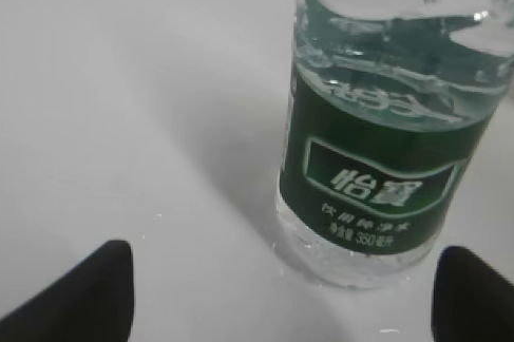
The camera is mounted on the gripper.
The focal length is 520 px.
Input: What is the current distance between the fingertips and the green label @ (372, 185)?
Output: 2.9cm
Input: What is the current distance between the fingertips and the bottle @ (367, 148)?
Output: 3.4cm
